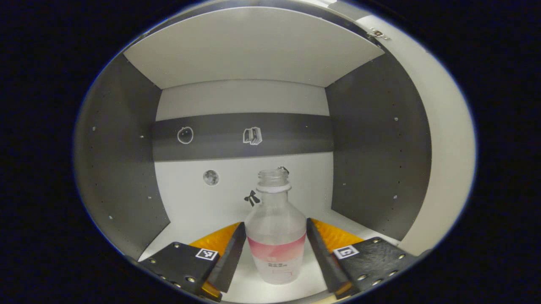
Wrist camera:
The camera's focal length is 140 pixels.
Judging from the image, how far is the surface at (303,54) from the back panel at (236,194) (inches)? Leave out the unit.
16
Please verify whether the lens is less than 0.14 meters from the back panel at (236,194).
no
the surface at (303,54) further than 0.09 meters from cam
yes
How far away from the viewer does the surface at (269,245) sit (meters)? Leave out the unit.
0.10
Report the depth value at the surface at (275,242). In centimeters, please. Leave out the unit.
10
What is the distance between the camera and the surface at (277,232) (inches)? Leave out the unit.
4
